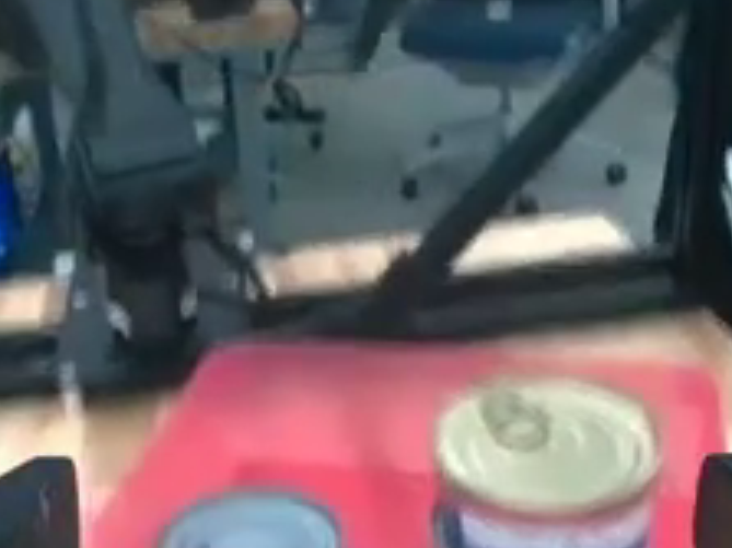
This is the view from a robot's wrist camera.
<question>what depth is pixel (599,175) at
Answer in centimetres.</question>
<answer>I'd say 314.6 centimetres.</answer>
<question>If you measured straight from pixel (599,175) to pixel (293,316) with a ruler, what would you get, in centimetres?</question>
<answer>Straight line: 256.4 centimetres.</answer>
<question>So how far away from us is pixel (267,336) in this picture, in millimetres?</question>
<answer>I'd estimate 683 millimetres.</answer>
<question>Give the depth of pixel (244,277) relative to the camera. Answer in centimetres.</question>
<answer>Somewhere near 70.0 centimetres.</answer>
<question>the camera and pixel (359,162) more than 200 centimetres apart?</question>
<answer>Yes.</answer>
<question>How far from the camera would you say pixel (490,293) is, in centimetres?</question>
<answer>Depth: 72.7 centimetres.</answer>
